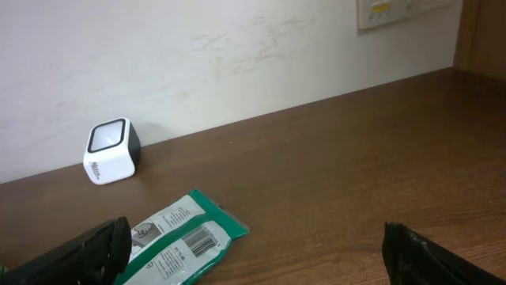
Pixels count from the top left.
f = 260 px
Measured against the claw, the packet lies left.
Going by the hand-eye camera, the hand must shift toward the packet down.
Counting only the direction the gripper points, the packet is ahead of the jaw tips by 0.16m.
